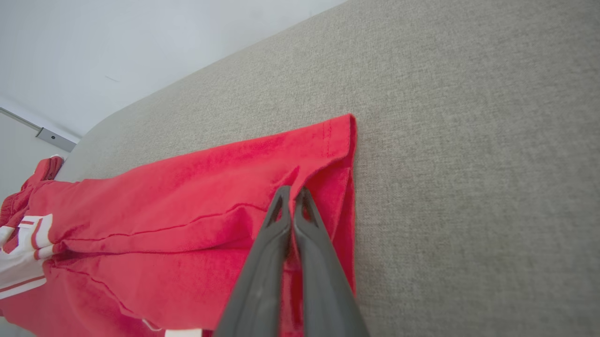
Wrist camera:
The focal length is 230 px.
[INFO] the point at [308, 64] observed depth: 0.192 m
[INFO] the point at [69, 239] observed depth: 0.203 m
[INFO] the point at [440, 314] observed depth: 0.082 m
[INFO] the point at [85, 213] observed depth: 0.207 m
[INFO] the point at [202, 168] observed depth: 0.171 m
